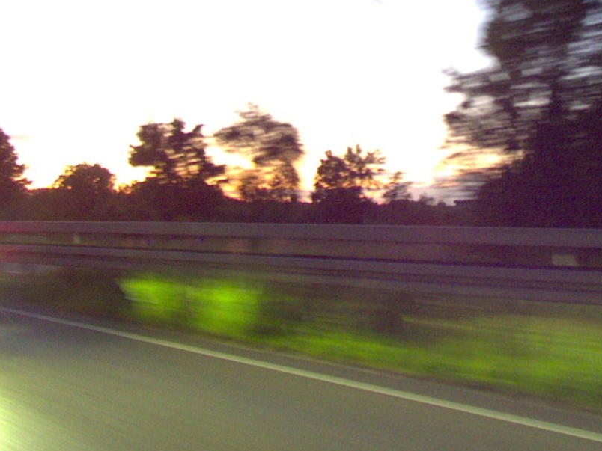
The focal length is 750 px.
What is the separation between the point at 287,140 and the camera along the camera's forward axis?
109ft

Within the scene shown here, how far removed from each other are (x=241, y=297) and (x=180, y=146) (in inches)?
1200

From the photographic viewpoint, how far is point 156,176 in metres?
39.4

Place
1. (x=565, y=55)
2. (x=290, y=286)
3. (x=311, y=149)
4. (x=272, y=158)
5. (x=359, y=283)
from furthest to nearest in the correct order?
(x=311, y=149), (x=272, y=158), (x=565, y=55), (x=290, y=286), (x=359, y=283)

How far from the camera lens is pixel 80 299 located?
11539 millimetres

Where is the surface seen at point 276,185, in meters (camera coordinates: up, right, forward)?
(1.82, -1.06, 35.91)

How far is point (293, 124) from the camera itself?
34.5m

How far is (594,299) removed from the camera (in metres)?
6.76

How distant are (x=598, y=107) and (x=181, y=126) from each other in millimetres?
23255

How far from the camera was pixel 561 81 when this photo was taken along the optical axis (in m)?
22.3

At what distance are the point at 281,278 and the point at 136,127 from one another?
3216cm

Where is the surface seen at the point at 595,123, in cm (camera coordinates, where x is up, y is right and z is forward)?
(288, 858, 2072)

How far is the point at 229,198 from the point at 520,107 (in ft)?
71.8

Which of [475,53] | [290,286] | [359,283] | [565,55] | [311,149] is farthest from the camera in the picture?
[311,149]

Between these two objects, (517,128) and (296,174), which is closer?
(517,128)

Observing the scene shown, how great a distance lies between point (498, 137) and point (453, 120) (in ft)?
8.40

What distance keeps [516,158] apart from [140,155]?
20993mm

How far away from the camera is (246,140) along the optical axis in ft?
111

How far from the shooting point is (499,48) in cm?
2173

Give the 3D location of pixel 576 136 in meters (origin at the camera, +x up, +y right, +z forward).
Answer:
(2.71, 8.62, 22.33)

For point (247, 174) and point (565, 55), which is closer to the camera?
point (565, 55)

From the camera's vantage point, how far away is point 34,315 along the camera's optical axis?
11.1 m
